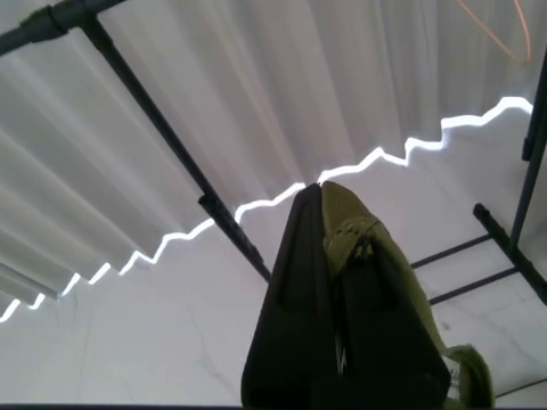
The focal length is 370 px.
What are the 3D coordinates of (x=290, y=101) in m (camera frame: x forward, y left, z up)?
(1.361, -0.065, 0.379)

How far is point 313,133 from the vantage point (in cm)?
149.0

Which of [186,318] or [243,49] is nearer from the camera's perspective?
[243,49]

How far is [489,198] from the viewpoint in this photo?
1.336 metres

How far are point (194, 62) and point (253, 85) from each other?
21.0 centimetres

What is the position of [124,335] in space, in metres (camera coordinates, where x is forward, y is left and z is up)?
(1.548, 0.609, -0.539)

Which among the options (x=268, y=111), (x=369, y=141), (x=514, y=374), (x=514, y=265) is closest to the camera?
(x=514, y=374)

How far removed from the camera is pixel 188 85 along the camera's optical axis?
124.7 centimetres

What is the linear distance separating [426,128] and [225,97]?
33.65 inches

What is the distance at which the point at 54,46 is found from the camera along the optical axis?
106.2 cm

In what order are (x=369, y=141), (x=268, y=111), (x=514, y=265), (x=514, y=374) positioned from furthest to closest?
1. (x=369, y=141)
2. (x=268, y=111)
3. (x=514, y=265)
4. (x=514, y=374)

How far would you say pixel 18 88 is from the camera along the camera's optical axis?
3.764ft

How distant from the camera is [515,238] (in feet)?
3.591

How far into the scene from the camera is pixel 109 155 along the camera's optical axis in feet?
4.495

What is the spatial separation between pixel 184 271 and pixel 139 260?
0.874 feet

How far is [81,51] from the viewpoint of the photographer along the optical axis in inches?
43.03

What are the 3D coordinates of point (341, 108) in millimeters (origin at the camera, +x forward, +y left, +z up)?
(1416, -265, 371)

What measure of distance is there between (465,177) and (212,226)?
1.104 metres

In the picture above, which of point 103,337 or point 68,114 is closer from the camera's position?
point 68,114

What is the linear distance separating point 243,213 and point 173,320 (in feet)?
1.795

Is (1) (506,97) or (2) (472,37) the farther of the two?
(1) (506,97)

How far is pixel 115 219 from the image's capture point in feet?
5.200

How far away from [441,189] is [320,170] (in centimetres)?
50.9
